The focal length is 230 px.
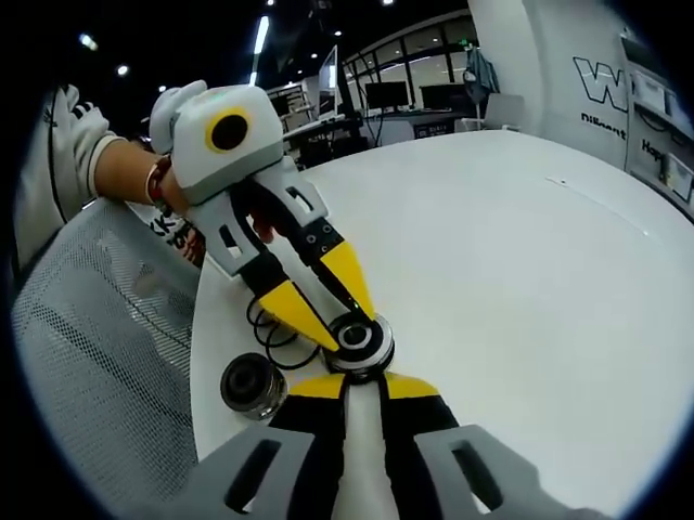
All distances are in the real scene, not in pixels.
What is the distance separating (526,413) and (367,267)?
0.544 feet

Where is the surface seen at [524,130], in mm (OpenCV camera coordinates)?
(1454, -1190, 1335)

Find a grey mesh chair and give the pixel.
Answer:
(98, 358)

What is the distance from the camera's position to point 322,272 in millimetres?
135

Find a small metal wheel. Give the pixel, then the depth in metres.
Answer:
(365, 340), 0.121 metres

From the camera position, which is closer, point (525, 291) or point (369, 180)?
point (525, 291)

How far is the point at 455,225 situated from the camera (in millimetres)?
221

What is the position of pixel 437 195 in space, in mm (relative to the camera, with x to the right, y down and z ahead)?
(108, -96, 285)

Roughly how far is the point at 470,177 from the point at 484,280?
24.2 centimetres

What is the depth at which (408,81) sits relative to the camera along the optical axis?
302.2 cm

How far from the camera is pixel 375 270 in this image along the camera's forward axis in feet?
0.636

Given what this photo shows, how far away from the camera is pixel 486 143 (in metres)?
0.520

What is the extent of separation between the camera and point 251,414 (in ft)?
0.334

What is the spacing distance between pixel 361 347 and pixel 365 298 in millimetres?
27

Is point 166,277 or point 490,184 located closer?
point 166,277

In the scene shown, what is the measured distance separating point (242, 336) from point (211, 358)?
3.4cm

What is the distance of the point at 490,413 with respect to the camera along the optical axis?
3.43 inches

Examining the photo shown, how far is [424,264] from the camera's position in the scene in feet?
0.612

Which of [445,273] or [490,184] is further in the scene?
[490,184]
